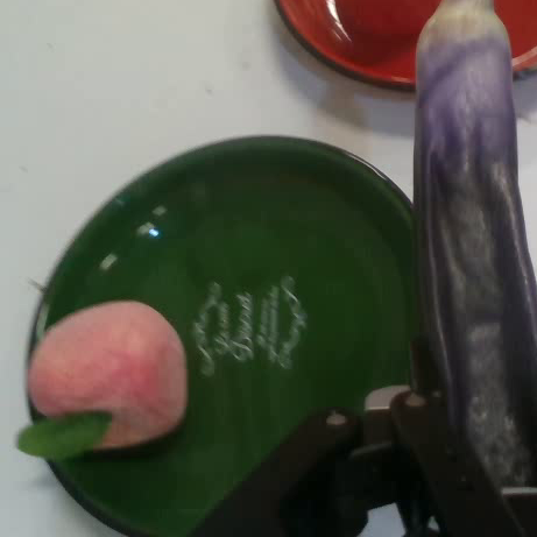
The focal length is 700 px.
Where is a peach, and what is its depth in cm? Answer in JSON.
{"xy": [104, 374], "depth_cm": 32.6}
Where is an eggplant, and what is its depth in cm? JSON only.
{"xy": [475, 269], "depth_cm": 17.5}
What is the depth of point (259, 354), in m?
0.385
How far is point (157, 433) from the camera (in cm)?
35.1
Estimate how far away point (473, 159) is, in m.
0.184
